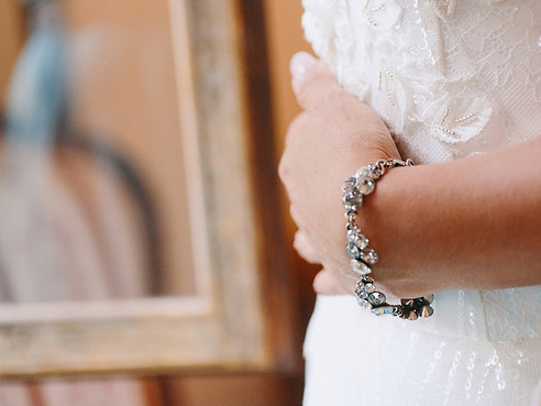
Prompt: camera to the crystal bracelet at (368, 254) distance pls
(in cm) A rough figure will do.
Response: ~34 cm

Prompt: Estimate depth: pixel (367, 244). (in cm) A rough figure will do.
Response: ~34 cm

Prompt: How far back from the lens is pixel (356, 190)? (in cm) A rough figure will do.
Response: ~34 cm

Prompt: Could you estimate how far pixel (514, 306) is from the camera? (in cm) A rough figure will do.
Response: ~36 cm

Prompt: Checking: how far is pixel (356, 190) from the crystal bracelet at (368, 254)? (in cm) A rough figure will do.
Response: ~3 cm

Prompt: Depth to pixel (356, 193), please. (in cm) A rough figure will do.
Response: ~34 cm

